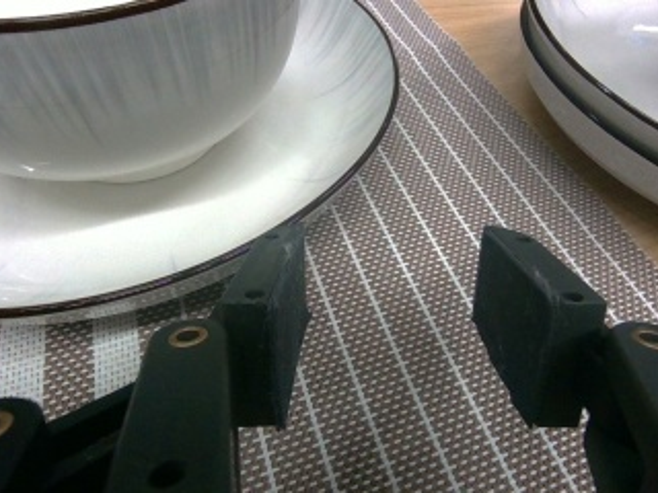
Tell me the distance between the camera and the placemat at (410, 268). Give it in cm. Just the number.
13.3
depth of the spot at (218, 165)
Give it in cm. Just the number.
14.9
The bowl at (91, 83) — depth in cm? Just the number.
8.3
